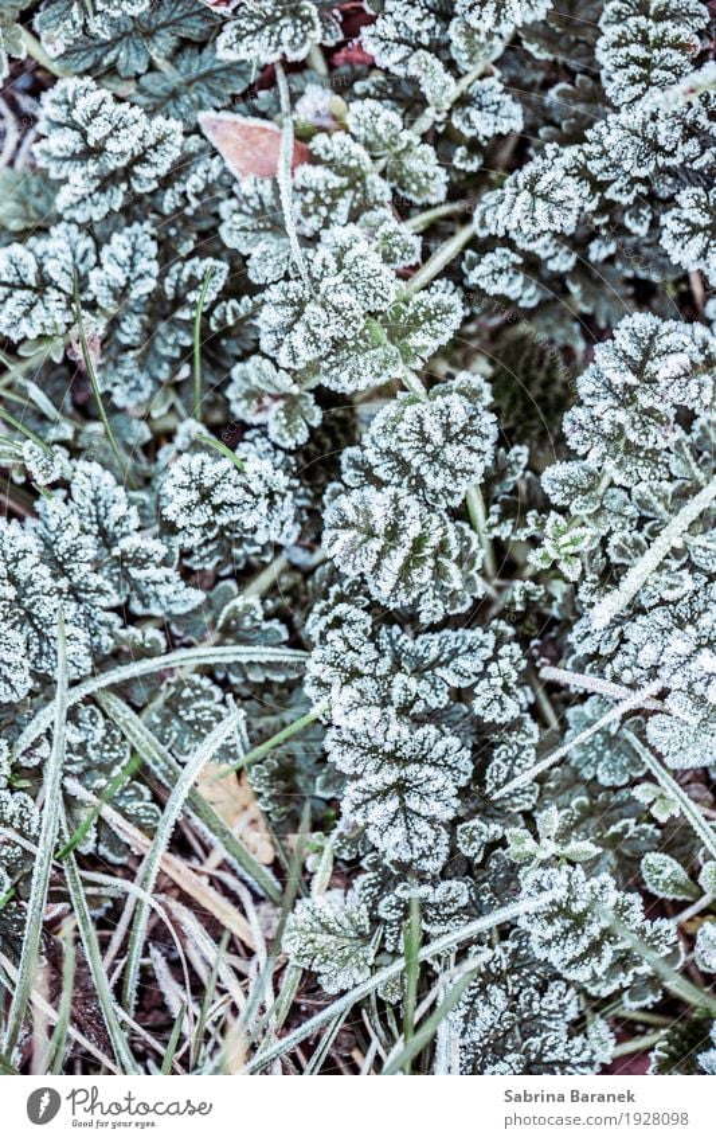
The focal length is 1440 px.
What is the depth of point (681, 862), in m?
0.271
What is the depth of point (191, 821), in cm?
27.2
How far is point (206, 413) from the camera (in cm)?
27.6
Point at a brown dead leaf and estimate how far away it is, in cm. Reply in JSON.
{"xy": [249, 144], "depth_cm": 27.4}
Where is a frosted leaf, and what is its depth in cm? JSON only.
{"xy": [391, 665], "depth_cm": 26.7}
